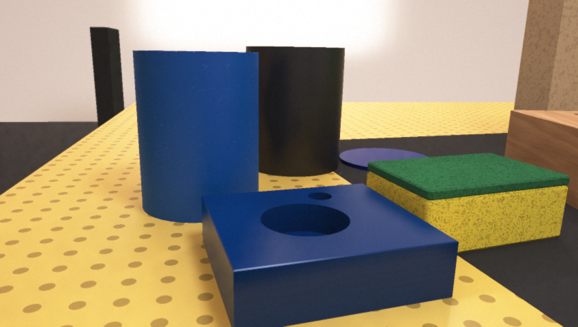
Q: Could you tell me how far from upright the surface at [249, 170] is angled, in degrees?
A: about 0 deg
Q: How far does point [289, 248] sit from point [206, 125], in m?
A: about 0.12 meters
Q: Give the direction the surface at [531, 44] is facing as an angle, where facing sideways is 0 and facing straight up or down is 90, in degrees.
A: about 0 deg
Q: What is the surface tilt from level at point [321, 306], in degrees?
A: about 90 deg
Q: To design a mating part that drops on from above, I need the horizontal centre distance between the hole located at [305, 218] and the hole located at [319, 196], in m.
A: about 0.04 meters
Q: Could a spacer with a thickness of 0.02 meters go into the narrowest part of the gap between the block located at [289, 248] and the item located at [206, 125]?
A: yes
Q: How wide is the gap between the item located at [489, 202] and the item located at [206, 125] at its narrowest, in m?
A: about 0.08 meters
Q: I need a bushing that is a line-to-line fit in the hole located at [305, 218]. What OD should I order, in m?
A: about 0.05 meters
